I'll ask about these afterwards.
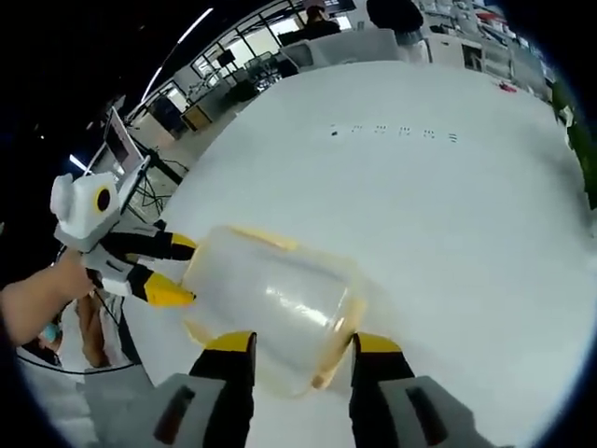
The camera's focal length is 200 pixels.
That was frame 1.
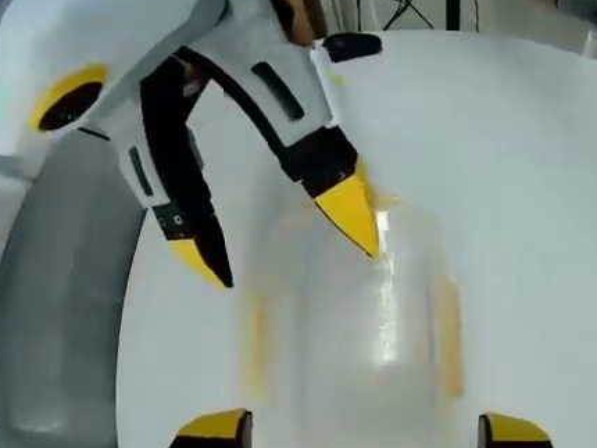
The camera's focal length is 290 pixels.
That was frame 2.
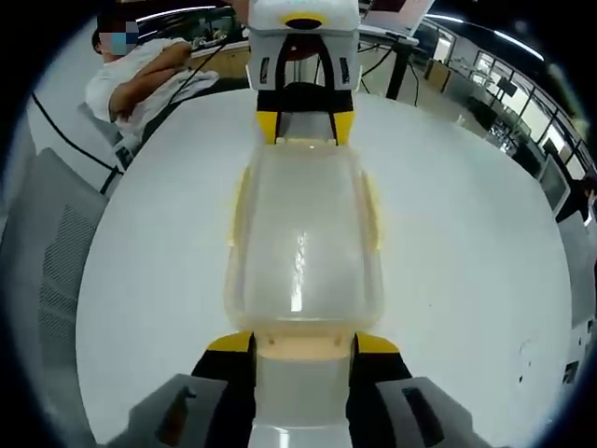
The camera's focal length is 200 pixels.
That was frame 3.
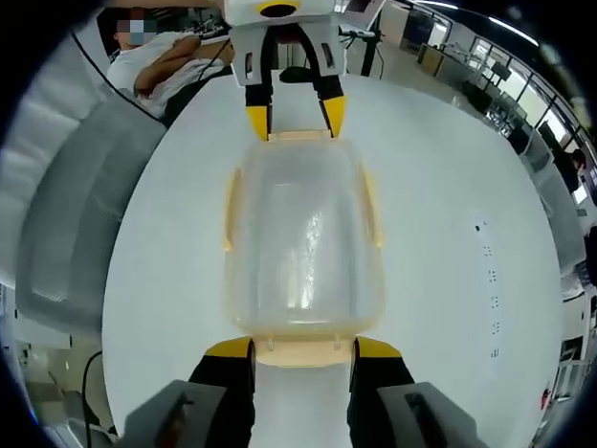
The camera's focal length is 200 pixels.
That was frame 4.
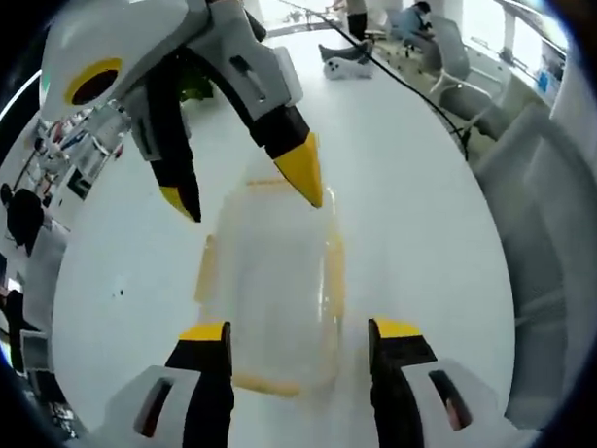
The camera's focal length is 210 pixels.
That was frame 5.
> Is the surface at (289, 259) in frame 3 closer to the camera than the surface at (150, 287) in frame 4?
yes
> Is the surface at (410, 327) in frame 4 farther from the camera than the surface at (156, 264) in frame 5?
no
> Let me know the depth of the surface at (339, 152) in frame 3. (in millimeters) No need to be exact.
195 mm
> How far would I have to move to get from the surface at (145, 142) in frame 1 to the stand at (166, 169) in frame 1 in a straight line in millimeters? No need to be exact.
4977 mm
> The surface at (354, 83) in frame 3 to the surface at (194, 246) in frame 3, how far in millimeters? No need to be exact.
204 mm
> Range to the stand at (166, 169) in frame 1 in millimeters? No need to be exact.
657 mm
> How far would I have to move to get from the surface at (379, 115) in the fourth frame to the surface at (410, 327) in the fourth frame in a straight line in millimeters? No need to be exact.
389 mm
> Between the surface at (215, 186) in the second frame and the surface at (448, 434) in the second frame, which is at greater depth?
the surface at (215, 186) in the second frame
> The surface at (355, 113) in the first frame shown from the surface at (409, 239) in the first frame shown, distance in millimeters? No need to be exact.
302 mm
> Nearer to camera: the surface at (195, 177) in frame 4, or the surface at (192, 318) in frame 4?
the surface at (192, 318) in frame 4
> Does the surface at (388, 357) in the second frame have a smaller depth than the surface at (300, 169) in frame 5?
no
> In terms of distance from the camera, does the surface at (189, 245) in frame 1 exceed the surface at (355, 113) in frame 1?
no
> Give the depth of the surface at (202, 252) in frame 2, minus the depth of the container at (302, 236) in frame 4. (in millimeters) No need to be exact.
-44 mm
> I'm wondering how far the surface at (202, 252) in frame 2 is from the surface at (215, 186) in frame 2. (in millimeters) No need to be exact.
197 mm
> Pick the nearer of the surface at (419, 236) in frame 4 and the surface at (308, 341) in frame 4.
the surface at (308, 341) in frame 4
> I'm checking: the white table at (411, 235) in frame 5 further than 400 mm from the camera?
no
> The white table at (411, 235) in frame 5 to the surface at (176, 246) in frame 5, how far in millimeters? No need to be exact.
319 mm
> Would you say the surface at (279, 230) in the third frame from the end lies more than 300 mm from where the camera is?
no
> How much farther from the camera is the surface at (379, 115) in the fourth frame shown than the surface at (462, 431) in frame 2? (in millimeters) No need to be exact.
209 mm
